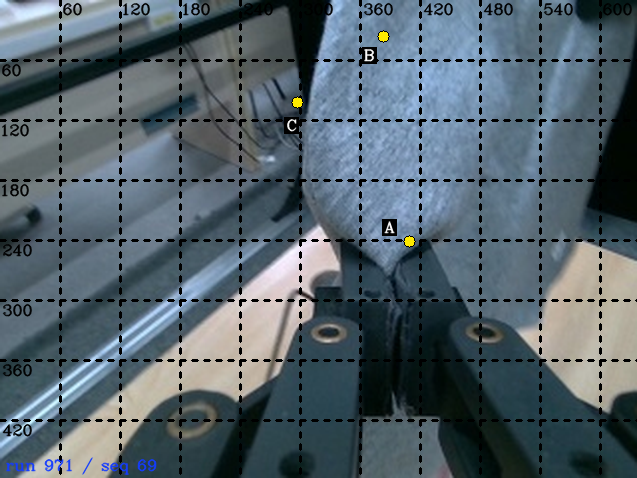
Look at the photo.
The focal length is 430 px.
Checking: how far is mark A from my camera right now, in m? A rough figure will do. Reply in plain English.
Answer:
From the viewpoint of this photo, mark A is 0.10 m away.
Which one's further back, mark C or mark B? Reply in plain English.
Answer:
In this photo, of mark C and mark B, the more distant one is mark C.
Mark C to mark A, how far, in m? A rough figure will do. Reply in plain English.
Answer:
The estimated distance from mark A to mark C is 2.19 m.
